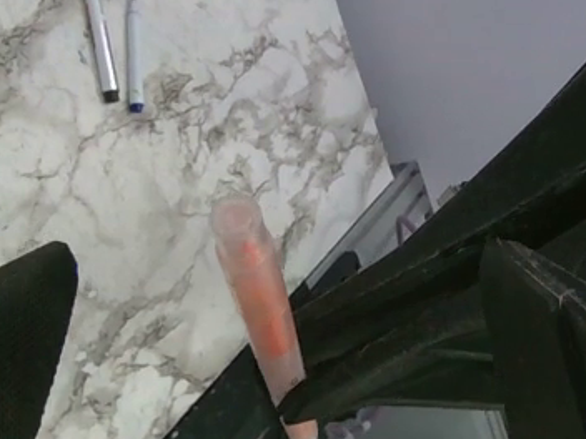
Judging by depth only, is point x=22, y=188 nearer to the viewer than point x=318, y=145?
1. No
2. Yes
2
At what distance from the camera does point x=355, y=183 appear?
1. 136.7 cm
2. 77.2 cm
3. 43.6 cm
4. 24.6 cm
2
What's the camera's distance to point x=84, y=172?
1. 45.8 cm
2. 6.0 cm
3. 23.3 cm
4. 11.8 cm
1
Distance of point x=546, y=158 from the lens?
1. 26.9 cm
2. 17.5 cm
2
